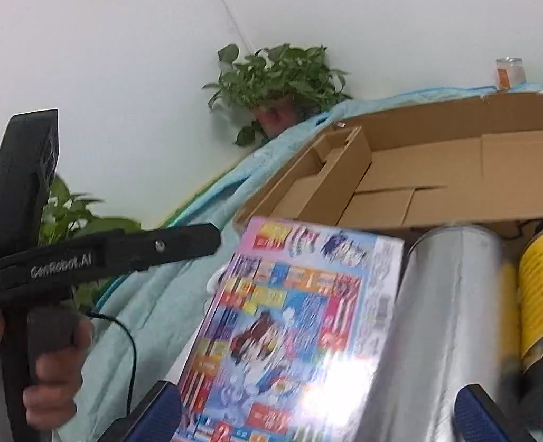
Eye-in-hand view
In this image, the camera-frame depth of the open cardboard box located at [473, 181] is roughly 35.4 centimetres.
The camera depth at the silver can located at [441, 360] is 12.2 centimetres.
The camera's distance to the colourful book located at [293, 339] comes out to 19.1 centimetres.
